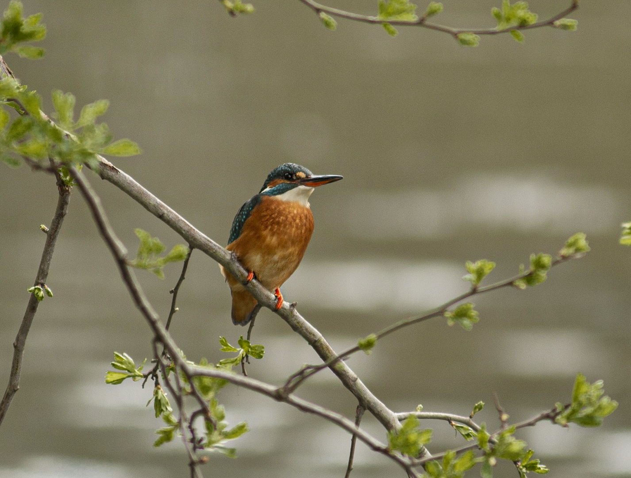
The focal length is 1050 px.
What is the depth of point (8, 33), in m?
0.446
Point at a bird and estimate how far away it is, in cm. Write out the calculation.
Location: (272, 235)
Edges: (235, 323), (302, 167)
Apparent span = √((302 − 235)² + (323 − 167)²) = 170 px
Actual span ≈ 12.5 cm
Depth = focal length × actual span / apparent span = 1050 × 12.5 / 170 = 77.2 cm
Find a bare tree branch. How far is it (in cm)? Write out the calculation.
Location: (252, 288)
Edges: (101, 156), (398, 424)
Apparent span = √((398 − 101)² + (424 − 156)²) = 400 px
Actual span ≈ 22.8 cm
Depth = focal length × actual span / apparent span = 1050 × 22.8 / 400 = 59.9 cm
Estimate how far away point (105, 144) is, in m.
0.439
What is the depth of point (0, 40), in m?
0.446
